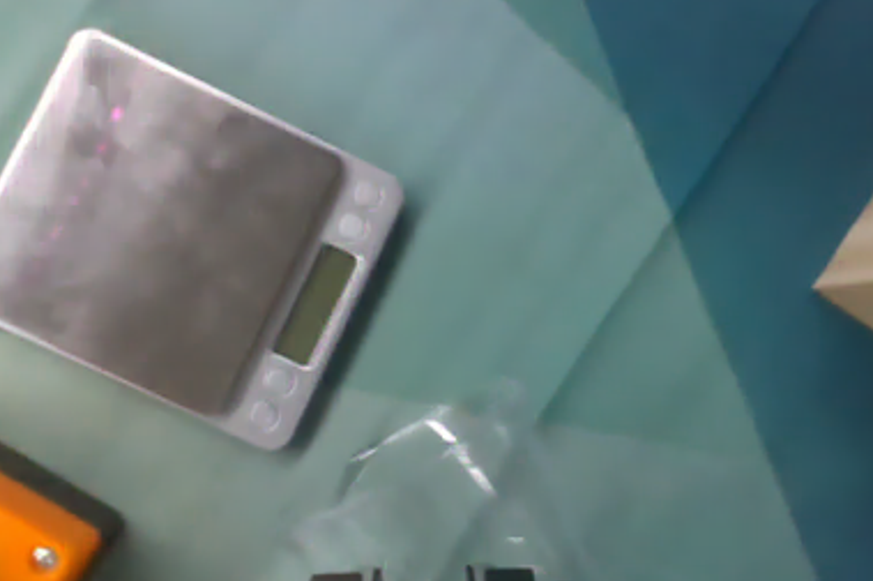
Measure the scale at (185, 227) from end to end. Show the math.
True size ≈ 12.5 cm
Edges: (9, 160), (344, 324)
Apparent size = sqrt((344 - 9)^2 + (324 - 160)^2) = 373 px
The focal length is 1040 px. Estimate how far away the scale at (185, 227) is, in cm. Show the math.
Depth = focal length * true size / apparent size = 1040 * 12.5 / 373 = 34.9 cm
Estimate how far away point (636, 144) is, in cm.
37.8
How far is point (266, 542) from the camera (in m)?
0.362
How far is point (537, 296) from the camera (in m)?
0.372
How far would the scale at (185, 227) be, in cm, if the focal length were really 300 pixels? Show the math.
Depth = focal length * true size / apparent size = 300 * 12.5 / 373 = 10.1 cm
